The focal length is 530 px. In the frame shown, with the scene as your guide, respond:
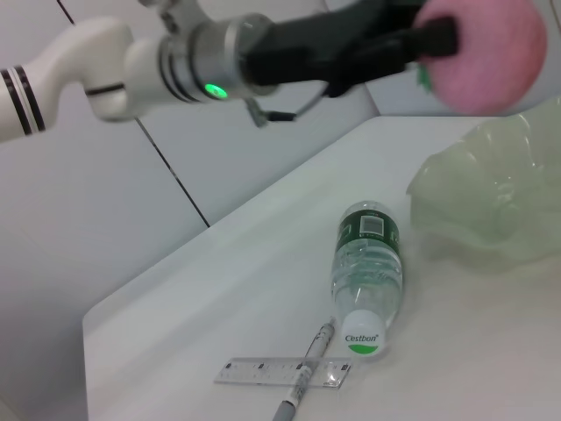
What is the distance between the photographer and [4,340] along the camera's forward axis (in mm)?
817

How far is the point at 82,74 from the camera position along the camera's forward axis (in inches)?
18.59

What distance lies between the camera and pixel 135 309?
2.434 ft

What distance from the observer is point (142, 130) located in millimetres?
834

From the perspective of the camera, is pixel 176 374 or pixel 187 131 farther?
pixel 187 131

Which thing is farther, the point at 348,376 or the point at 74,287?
the point at 74,287

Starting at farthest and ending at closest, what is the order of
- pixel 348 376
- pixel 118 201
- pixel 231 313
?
pixel 118 201
pixel 231 313
pixel 348 376

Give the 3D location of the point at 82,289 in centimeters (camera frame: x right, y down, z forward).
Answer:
(-32.1, 12.4, 84.3)

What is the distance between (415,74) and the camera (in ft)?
2.595

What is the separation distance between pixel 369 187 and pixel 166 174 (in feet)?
1.130

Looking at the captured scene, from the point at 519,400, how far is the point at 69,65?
0.429 m

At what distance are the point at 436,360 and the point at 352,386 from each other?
0.215 feet

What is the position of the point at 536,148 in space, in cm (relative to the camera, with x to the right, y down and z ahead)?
(24.3, -6.1, 52.1)

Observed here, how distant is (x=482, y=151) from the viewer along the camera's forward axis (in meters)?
0.520

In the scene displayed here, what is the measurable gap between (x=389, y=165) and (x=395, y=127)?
0.143 metres

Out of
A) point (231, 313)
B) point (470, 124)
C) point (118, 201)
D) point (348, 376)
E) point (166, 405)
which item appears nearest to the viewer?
point (348, 376)

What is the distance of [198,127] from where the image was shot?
0.866 m

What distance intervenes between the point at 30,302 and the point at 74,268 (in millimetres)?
80

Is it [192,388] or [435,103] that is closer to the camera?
[192,388]

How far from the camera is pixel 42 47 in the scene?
75.8 centimetres

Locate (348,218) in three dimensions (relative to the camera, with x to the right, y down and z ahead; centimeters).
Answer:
(5.9, 0.7, 50.1)

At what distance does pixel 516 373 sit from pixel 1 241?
0.722m

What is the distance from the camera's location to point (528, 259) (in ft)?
1.400
